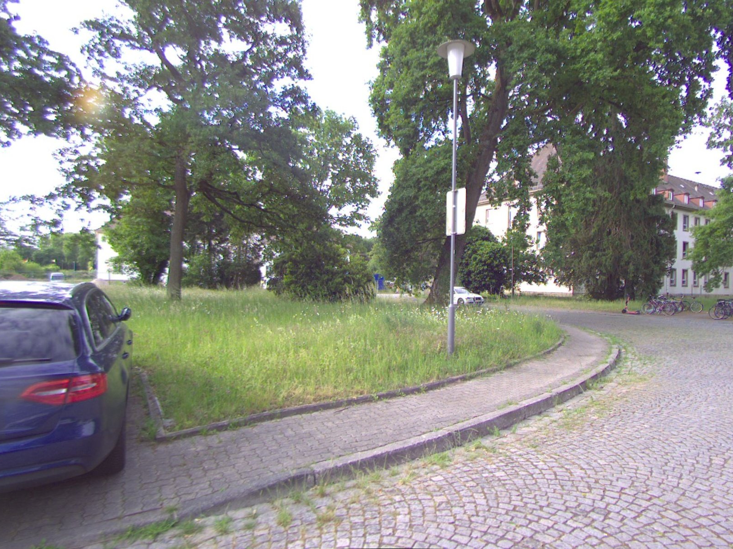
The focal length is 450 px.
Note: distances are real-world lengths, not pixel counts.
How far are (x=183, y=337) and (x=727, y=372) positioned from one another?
9.59m

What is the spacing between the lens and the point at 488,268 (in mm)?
39243

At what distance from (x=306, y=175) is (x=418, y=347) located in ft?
47.2

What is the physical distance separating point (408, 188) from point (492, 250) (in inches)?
922

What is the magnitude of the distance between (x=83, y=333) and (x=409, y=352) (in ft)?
15.8

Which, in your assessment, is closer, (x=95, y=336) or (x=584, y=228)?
(x=95, y=336)

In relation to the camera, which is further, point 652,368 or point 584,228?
point 584,228

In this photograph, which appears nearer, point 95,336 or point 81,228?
point 95,336

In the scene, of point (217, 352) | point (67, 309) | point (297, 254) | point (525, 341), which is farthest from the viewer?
point (297, 254)

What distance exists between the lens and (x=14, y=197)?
18.7m

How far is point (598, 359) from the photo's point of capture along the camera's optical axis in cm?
855

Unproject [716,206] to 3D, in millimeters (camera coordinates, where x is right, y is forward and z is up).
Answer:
(31357, 38595, 5871)

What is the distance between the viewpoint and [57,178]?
1761cm

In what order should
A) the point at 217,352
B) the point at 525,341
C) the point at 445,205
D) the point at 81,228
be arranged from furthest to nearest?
1. the point at 81,228
2. the point at 525,341
3. the point at 445,205
4. the point at 217,352

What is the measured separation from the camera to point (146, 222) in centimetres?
4402

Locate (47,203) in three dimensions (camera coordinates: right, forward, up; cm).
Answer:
(-1345, 2001, 289)

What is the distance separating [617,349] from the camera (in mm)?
10765

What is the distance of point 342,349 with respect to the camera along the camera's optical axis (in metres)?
6.70

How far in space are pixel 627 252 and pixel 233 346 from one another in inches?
1299

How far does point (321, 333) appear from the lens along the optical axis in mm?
7419

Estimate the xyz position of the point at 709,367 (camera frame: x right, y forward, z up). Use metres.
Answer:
(6.31, 7.91, -1.65)

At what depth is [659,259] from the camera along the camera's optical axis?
111 ft

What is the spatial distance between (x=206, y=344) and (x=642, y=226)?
35.1 m
